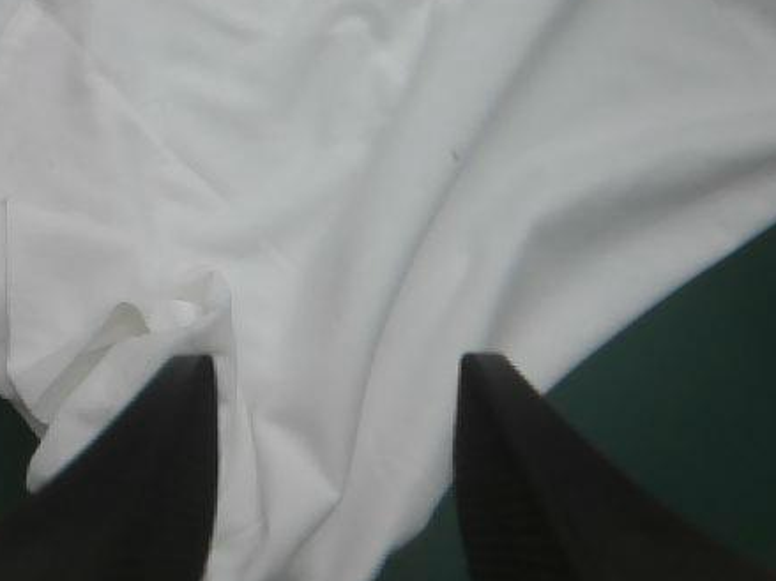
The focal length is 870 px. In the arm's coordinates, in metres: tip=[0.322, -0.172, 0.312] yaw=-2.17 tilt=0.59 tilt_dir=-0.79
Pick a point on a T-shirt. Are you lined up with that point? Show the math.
T-shirt: at (361, 73)
Going straight down, the gripper lands at: (272, 389)
Gap right in the picture ≈ 0.041 m
Gap up in the picture ≈ 0.133 m
Picture right, in the arm's axes = (cos(yaw), sin(yaw)) = (cos(-2.17), sin(-2.17)) = (-0.564, -0.826)
Picture up, in the arm's axes = (-sin(yaw), cos(yaw)) = (0.826, -0.564)
Move = gap right × picture right + gap up × picture up = 0.041 × (-0.564, -0.826) + 0.133 × (0.826, -0.564) = (0.087, -0.109) m
Target = tip + move = (0.322, -0.172) + (0.087, -0.109) = (0.409, -0.281) m
Length of the move = √(0.087² + (-0.109)²) = 0.139 m
Lined up (within 0.02 m)? 0.139 ≥ 0.02, so no
